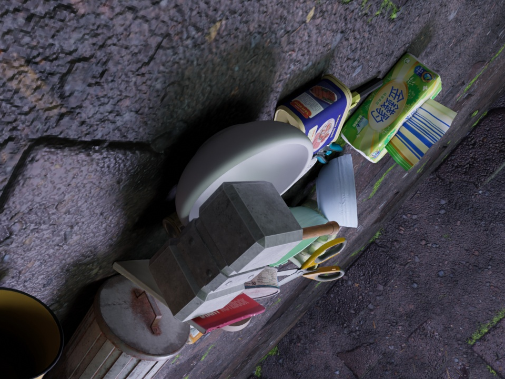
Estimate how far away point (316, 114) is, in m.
0.647
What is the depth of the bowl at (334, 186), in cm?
97.2
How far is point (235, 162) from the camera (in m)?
0.537
